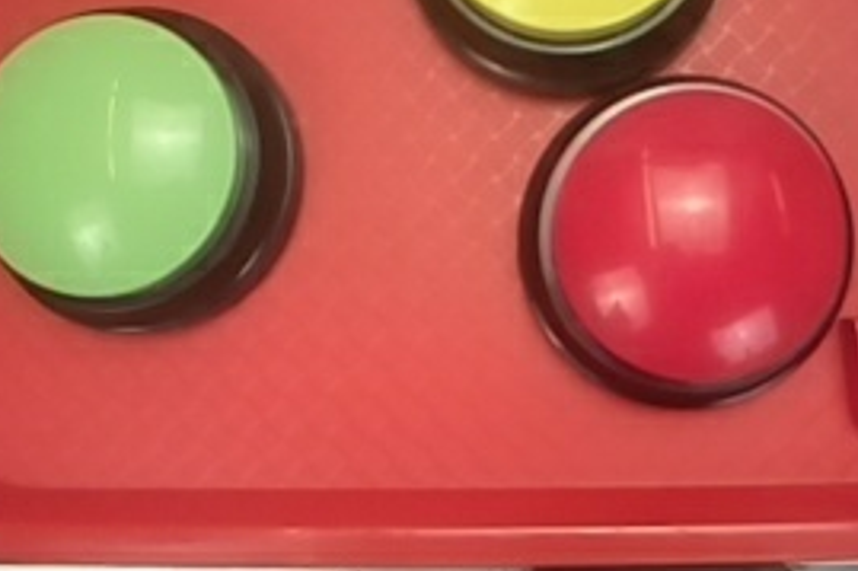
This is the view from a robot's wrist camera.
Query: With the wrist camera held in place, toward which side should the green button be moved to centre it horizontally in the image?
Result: Right
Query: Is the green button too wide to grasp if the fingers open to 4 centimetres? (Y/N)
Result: Y
